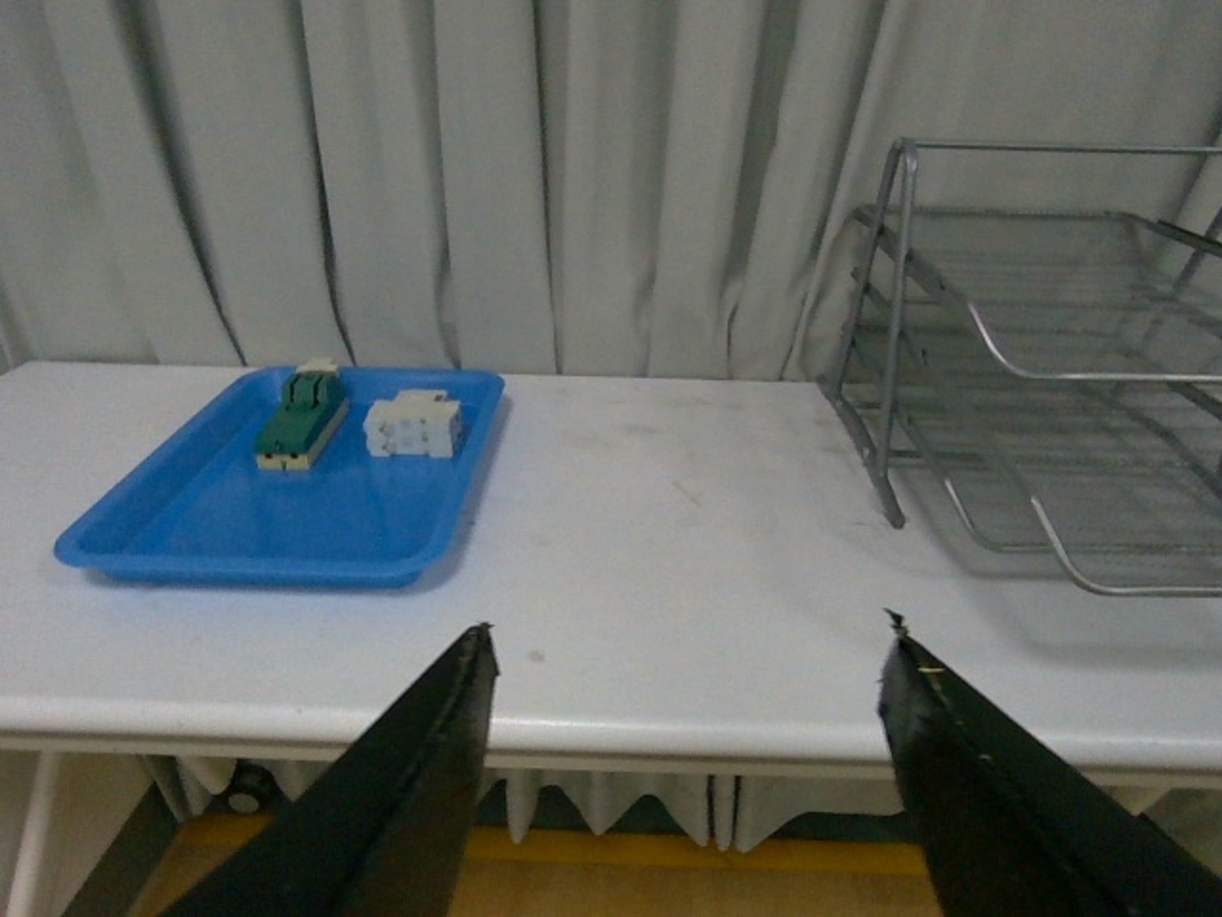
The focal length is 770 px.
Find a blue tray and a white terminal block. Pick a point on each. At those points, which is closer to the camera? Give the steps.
Blue tray: pixel (197, 514), depth: about 58.3 cm
White terminal block: pixel (422, 421), depth: about 64.4 cm
Comparison: 58.3 < 64.4
Answer: blue tray
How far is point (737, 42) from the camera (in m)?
0.61
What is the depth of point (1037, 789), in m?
0.07
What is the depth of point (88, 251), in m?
0.74
